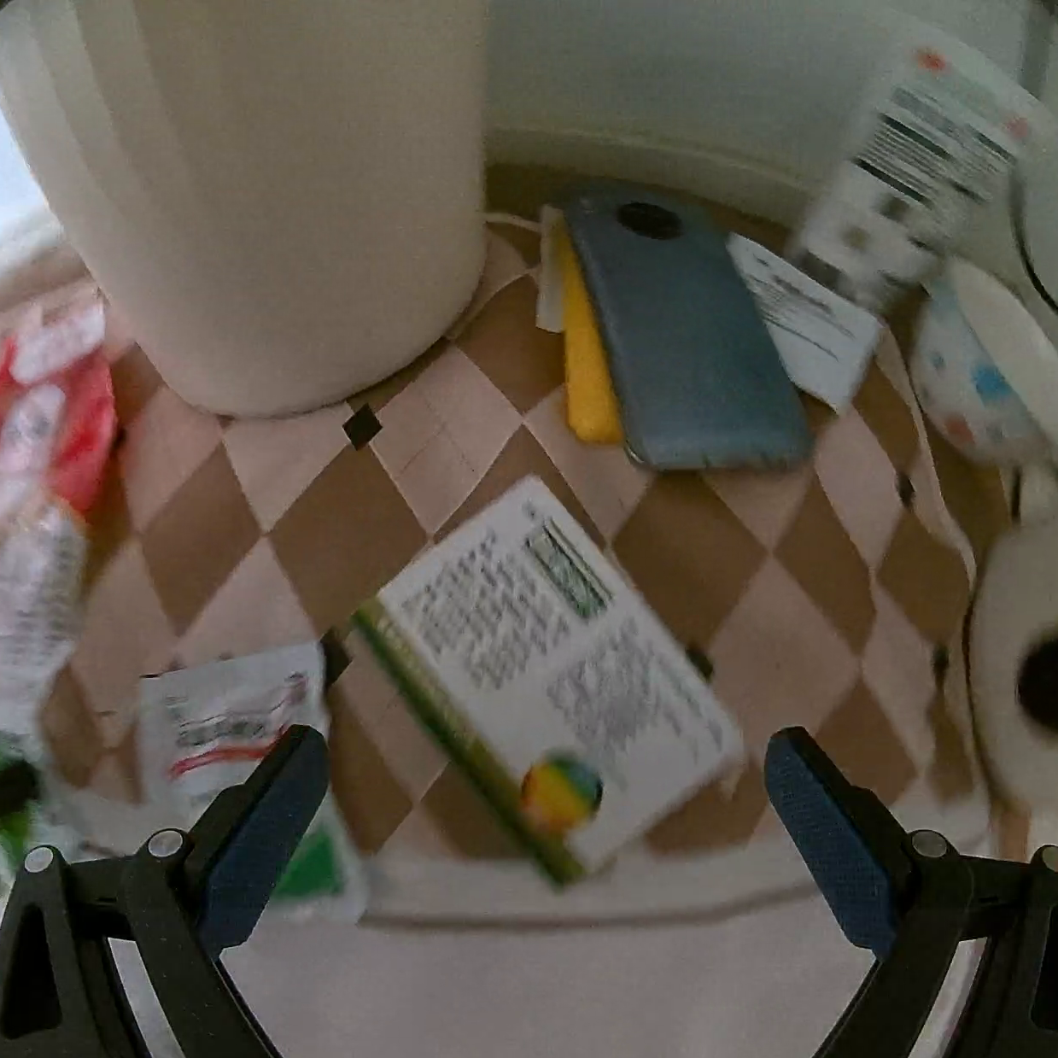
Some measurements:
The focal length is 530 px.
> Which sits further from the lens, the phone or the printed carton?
the phone
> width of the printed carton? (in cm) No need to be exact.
7 cm
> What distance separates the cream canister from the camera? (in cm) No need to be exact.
9 cm
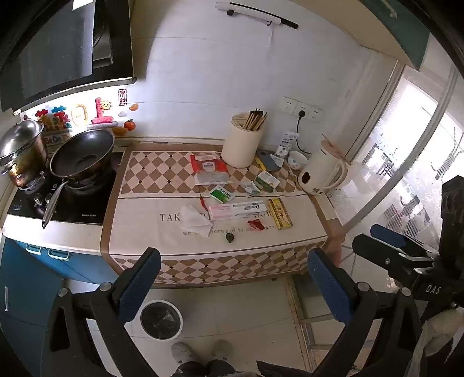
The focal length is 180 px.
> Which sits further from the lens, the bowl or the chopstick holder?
the bowl
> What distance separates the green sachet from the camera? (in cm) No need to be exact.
69 cm
